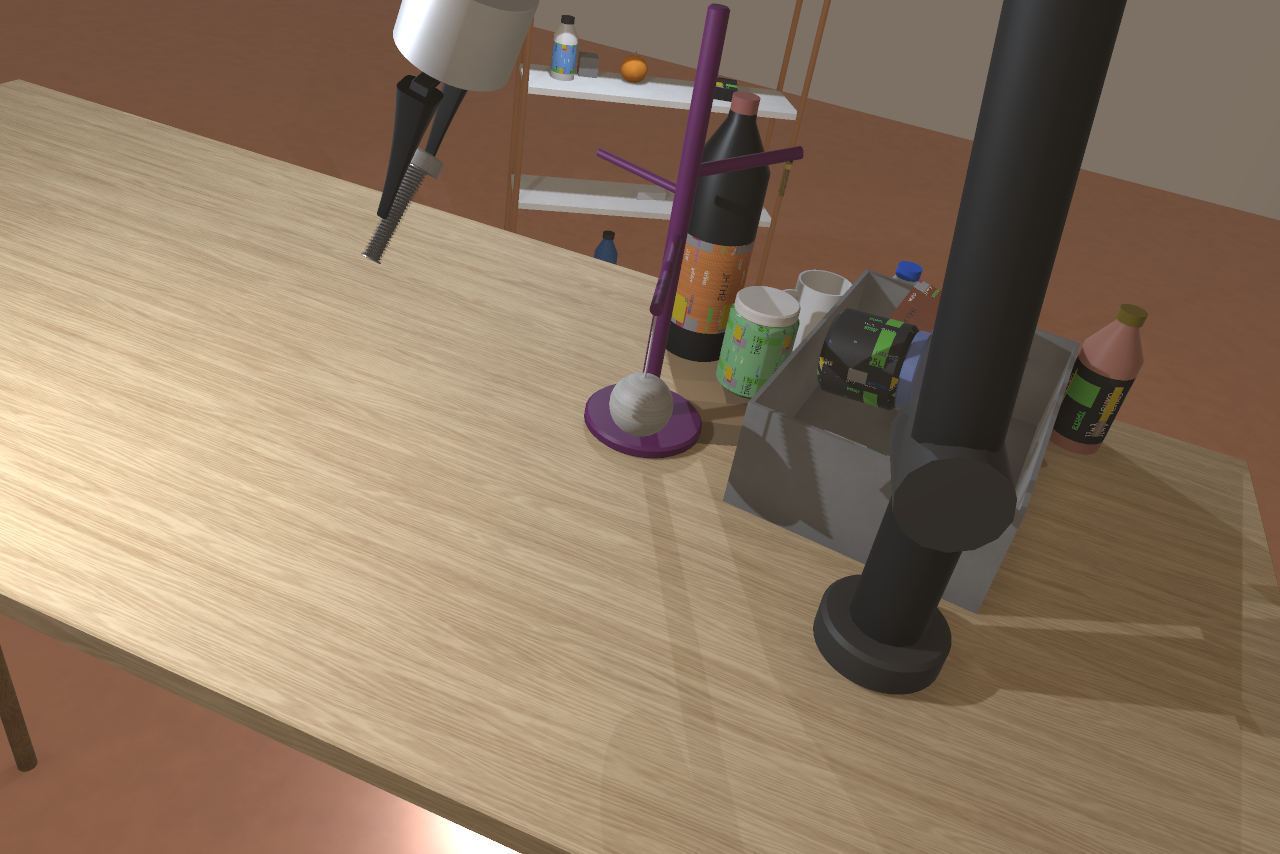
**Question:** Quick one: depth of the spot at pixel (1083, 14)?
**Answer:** About 53.8 cm.

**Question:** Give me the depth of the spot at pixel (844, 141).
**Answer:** About 491.3 cm.

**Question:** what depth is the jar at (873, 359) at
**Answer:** About 96.4 cm.

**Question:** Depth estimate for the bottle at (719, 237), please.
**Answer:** About 111.4 cm.

